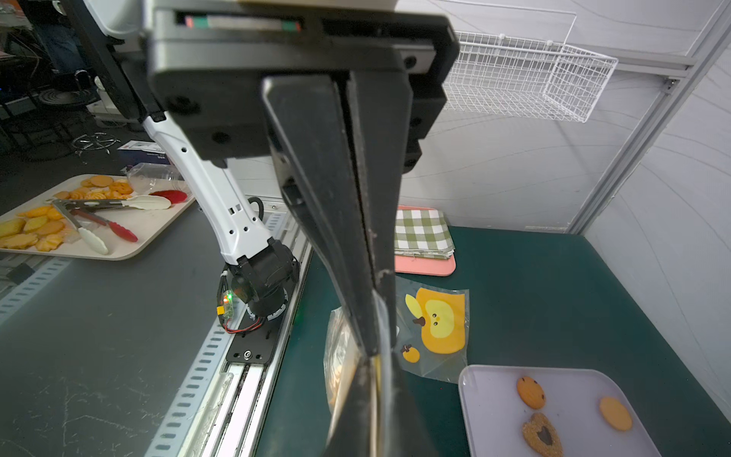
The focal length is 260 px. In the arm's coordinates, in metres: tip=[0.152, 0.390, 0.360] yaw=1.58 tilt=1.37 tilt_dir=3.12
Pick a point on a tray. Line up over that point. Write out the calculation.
Tray: at (496, 411)
Where the gripper would land: (376, 368)
Gap right in the image ≈ 0.226 m
Gap up in the image ≈ 0.100 m (measured parallel to the ground, though from here the point appears below the landing spot)
Image right, in the arm's axes = (cos(yaw), sin(yaw)) = (cos(1.58), sin(1.58)) = (-0.009, 1.000)
Image up, in the arm's axes = (-sin(yaw), cos(yaw)) = (-1.000, -0.009)
Move = gap right × image right + gap up × image up = 0.226 × (-0.009, 1.000) + 0.100 × (-1.000, -0.009) = (-0.102, 0.225) m
New position = tip + move = (0.152, 0.390) + (-0.102, 0.225) = (0.050, 0.615) m
Length of the move = √((-0.102)² + 0.225²) = 0.247 m
Lined up before moving (within 0.02 m)? 0.247 ≥ 0.02, so no
